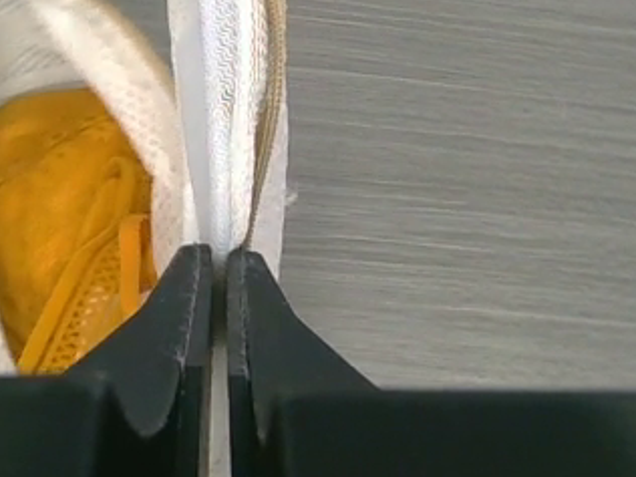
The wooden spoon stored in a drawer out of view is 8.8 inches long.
> Checking: how far is the spot near column 230, row 71 from my camera right now? No need to be exact. Answer in a sentence.
The distance from the camera to the spot near column 230, row 71 is 15 centimeters.
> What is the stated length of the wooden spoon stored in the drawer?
8.8 inches
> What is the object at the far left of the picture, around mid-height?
An orange fabric item
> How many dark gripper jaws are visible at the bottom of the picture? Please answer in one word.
Two
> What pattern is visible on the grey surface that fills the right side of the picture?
Fine horizontal streaks
